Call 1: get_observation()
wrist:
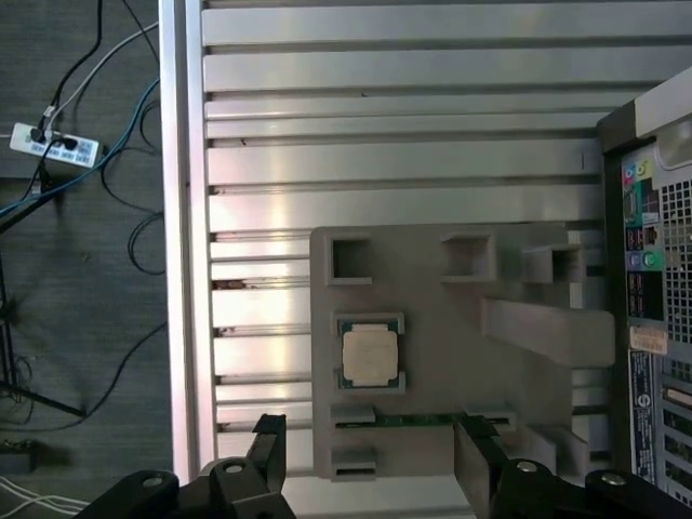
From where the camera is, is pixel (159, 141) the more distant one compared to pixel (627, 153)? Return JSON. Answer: {"value": true}
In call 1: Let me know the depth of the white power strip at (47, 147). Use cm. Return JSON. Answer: {"value_cm": 113.2}
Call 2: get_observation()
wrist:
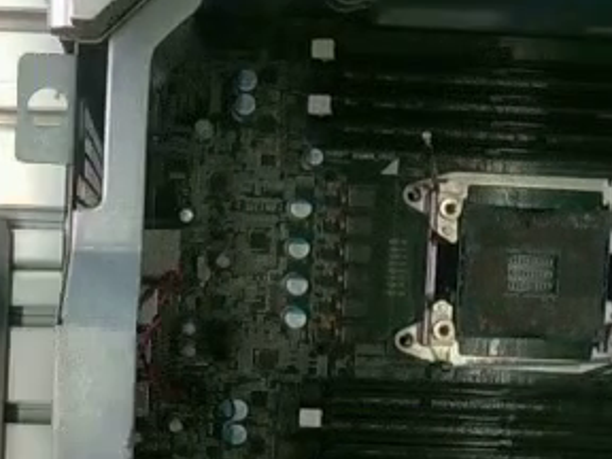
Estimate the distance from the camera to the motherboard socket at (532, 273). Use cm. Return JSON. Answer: {"value_cm": 34.4}
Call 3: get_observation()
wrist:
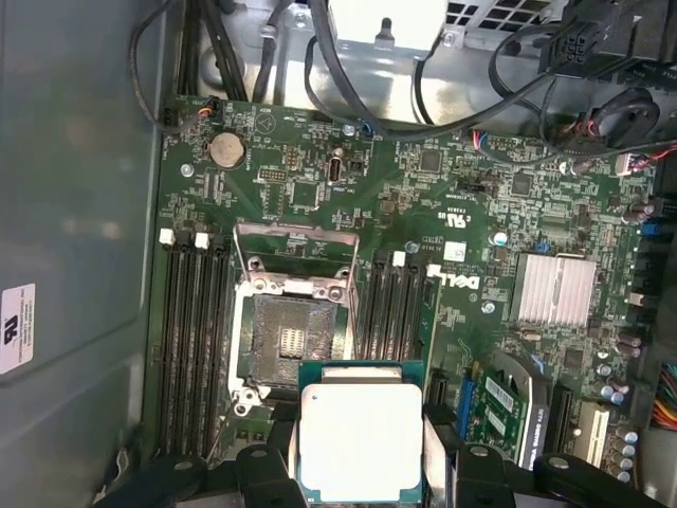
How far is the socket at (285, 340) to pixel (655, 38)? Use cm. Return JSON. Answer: {"value_cm": 24.1}
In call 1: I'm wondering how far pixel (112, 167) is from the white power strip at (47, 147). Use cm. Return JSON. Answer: {"value_cm": 16.8}
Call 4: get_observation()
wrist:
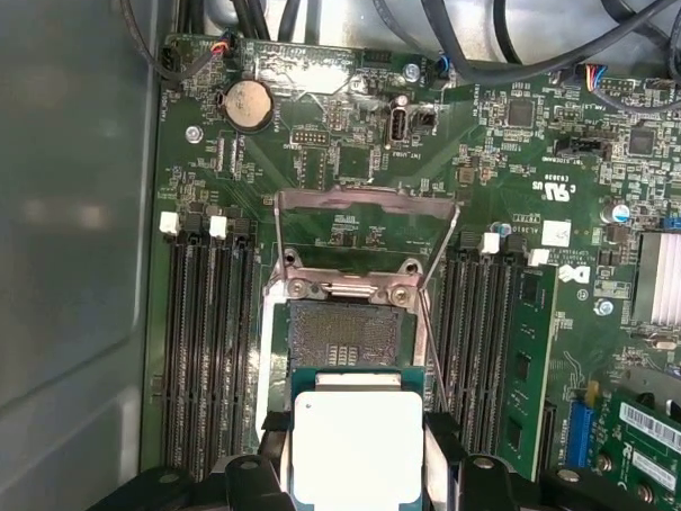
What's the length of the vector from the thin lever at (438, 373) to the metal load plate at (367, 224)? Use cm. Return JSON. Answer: {"value_cm": 7.7}
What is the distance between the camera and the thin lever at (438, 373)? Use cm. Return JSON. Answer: {"value_cm": 20.7}
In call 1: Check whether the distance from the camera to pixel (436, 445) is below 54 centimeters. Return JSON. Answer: {"value": true}
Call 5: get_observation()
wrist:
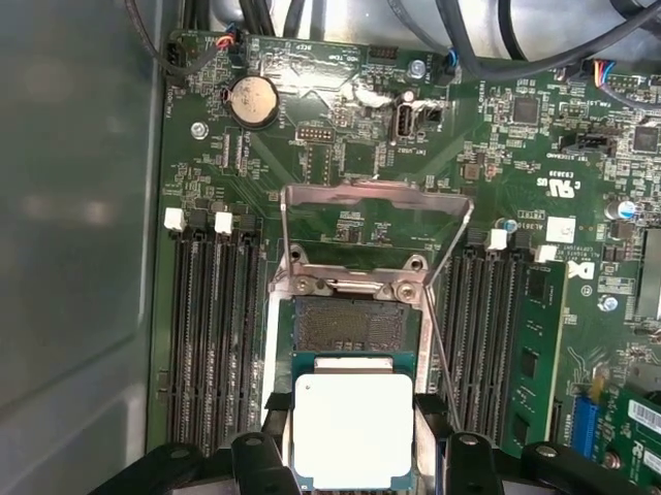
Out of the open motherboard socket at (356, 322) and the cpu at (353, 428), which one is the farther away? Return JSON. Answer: {"value": "open motherboard socket"}
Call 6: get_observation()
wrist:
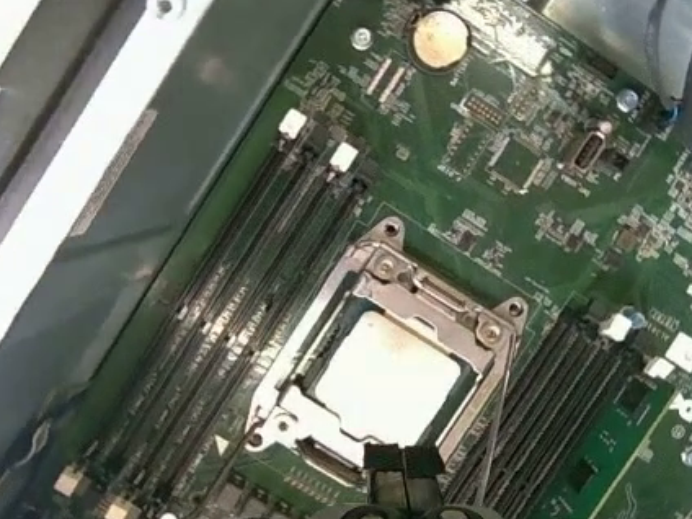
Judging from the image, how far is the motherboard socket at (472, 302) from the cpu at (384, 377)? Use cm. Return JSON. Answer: {"value_cm": 4.3}
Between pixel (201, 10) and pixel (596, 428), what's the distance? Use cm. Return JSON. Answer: {"value_cm": 21.8}
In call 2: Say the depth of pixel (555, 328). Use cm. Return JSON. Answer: {"value_cm": 34.5}
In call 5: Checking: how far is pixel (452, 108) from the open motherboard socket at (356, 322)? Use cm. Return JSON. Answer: {"value_cm": 10.7}
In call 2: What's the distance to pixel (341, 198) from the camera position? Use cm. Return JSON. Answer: {"value_cm": 33.4}
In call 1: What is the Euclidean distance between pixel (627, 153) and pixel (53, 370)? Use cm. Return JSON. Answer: {"value_cm": 137.4}
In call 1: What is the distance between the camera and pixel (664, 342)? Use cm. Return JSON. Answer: {"value_cm": 30.8}
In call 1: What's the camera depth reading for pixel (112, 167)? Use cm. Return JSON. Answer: {"value_cm": 117.1}
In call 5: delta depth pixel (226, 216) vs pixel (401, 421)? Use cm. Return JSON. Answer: {"value_cm": 2.6}
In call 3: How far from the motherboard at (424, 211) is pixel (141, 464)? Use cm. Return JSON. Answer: {"value_cm": 24.4}
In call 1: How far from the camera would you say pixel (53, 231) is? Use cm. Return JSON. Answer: {"value_cm": 116.5}
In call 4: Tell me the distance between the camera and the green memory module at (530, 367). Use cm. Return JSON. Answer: {"value_cm": 18.8}
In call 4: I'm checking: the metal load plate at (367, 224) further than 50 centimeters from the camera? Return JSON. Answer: {"value": false}
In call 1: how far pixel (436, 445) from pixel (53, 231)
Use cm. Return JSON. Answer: {"value_cm": 122.1}
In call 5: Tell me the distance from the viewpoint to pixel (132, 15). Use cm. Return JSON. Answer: {"value_cm": 14.4}
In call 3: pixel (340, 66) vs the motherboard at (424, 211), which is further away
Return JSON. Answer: {"value": "motherboard at (424, 211)"}
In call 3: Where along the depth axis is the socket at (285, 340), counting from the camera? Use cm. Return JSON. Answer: {"value_cm": 26.4}
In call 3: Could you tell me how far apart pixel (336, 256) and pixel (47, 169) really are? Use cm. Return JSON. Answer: {"value_cm": 15.5}
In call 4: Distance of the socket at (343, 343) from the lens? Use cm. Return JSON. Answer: {"value_cm": 20.4}
